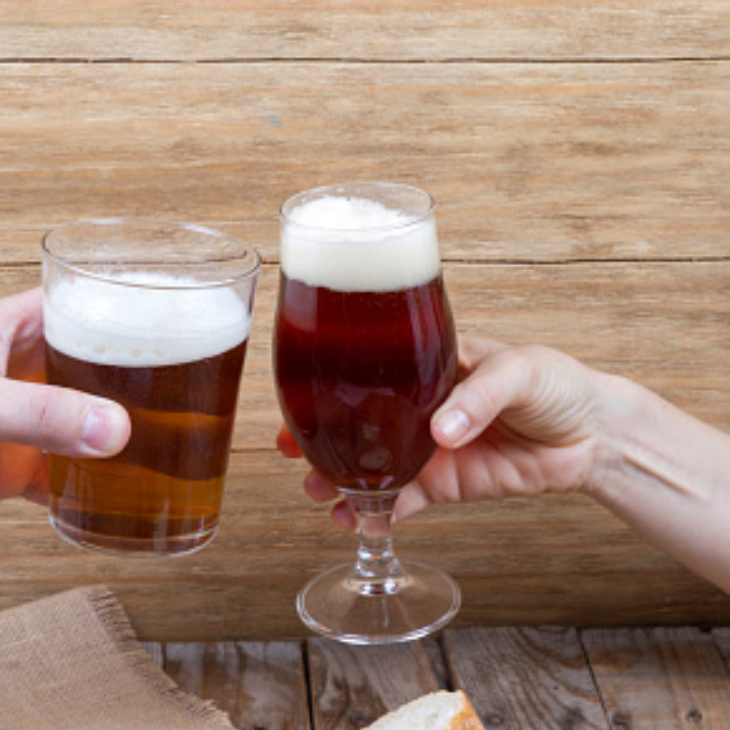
<question>Is it the point at (x=607, y=315) or the stemmed beer glass at (x=366, y=386) that's closer to the camera?</question>
<answer>the stemmed beer glass at (x=366, y=386)</answer>
<question>Along the viewing direction, how far away is the point at (x=547, y=645)?</question>
<answer>about 121.2 centimetres</answer>
<question>Guess how far the point at (x=701, y=205) is from the lens.</question>
<answer>about 111.6 centimetres</answer>
<question>i need the depth for the point at (x=512, y=461)</question>
<answer>about 106.7 centimetres</answer>
<question>Any idea how far the stemmed beer glass at (x=366, y=386) is from the point at (x=512, y=461)?</question>
<answer>about 21.9 centimetres</answer>
